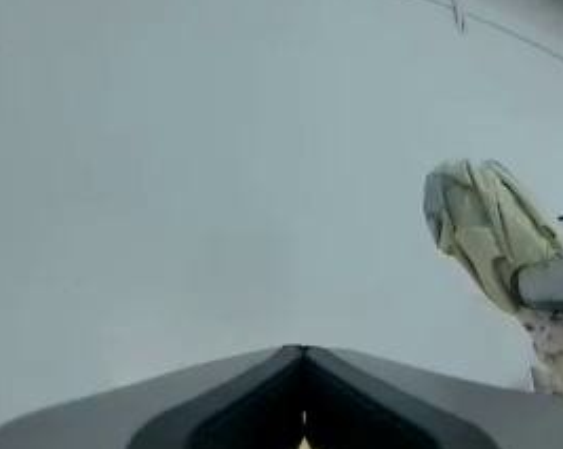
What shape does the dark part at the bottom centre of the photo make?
It makes a pointed, upside-down V shape.

please estimate depth for the spot at pixel <473, 178>
Roughly is fine. Reply in plain English.
Along the camera's viewing axis, the spot at pixel <473, 178> is 0.21 m out.

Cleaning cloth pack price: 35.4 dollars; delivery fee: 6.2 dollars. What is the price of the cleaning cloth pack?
The cleaning cloth pack costs 35.4 dollars.

distance the spot at pixel <473, 60> and the point near <511, 254>
Roughly is fine. Reply in plain English.
The 3D distance between the spot at pixel <473, 60> and the point near <511, 254> comes to 1.20 m.

Guess how far the point near <511, 254> is from the lens. Roughly is fine. Reply in plain English.
Judging by eye, the point near <511, 254> is 0.18 m from the camera.

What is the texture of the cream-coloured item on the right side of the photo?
It looks crumpled, with many folds and wrinkles.

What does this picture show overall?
It shows a large, plain pale grey surface with a crumpled, cream-coloured cloth-like item at the right and dark gripper parts at the bottom.

